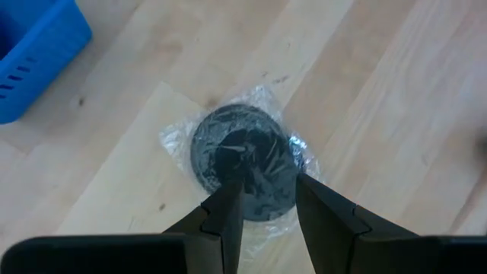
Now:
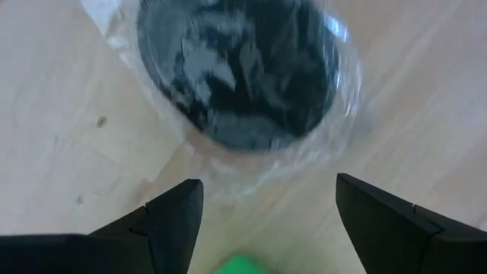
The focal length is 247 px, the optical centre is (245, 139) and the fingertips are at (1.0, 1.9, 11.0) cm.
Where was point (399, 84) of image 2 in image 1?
[345, 171]
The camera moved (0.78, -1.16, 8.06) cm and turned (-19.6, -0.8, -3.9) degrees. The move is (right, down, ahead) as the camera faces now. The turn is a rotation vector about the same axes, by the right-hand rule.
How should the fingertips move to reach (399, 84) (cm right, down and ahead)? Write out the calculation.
Match in image 1: (345, 171)
Lens distortion: small
With the camera's turn undone = (345, 171) rotated by (19.6, 0.8, 3.9) degrees = (351, 93)
Shift in x = 351 - 399 = -48 px
Pixels from centre = 351 - 245 = 106 px
Depth = (focal length · move right - pixels from centre · move ahead) / shift = (247 · 0.78 - 106 · 8.06) / (-48) = (192.66 - 854.36) / (-48) = -661.7 / (-48) = 13.8 cm
Right of the camera = (x - centre x) · depth / focal length = (399 - 245) · 13.8 / 247 = 8.6 cm
Down from the camera = (y - centre y) · depth / focal length = (84 - 139) · 13.8 / 247 = -3.1 cm
Offset = (right, down, depth) - fingertips = (8.6, -3.1, 13.8) - (1.0, 1.9, 11.0) = (7.6, -5.0, 2.8) cm
Between the fingers? no
